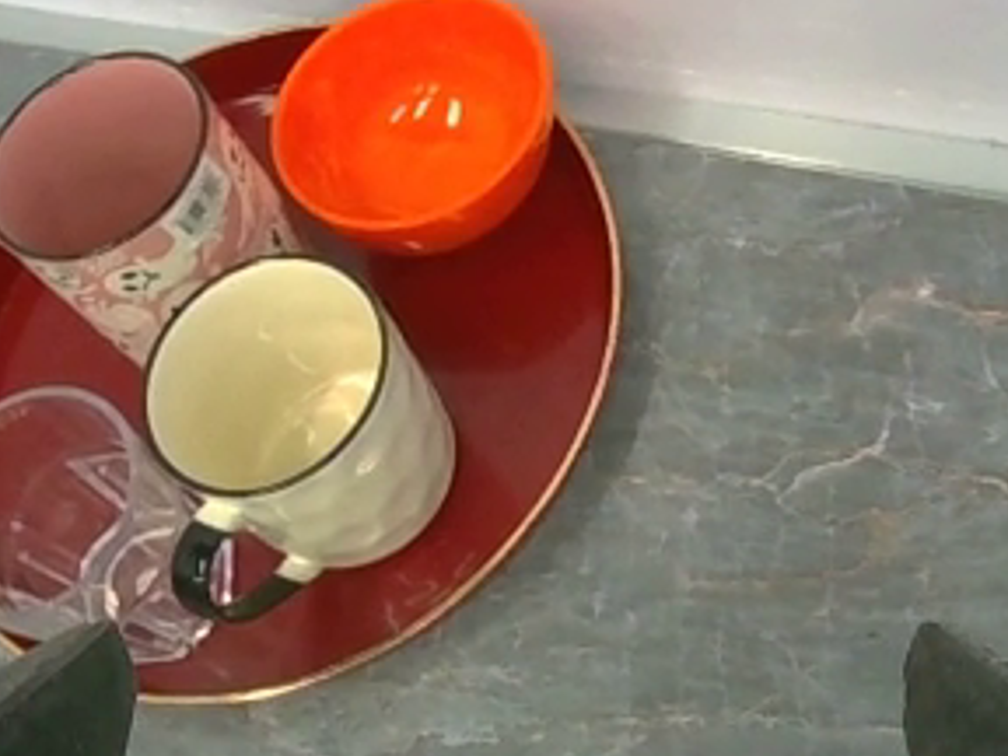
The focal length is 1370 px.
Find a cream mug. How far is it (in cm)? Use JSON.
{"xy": [295, 411], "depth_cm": 47.9}
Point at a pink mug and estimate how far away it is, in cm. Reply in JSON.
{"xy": [113, 183], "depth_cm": 46.0}
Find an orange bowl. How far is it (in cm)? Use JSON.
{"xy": [418, 106], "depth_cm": 54.6}
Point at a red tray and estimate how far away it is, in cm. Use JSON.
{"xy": [512, 316], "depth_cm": 53.4}
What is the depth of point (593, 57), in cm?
57.6
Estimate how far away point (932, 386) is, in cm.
48.4
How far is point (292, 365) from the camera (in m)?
0.47
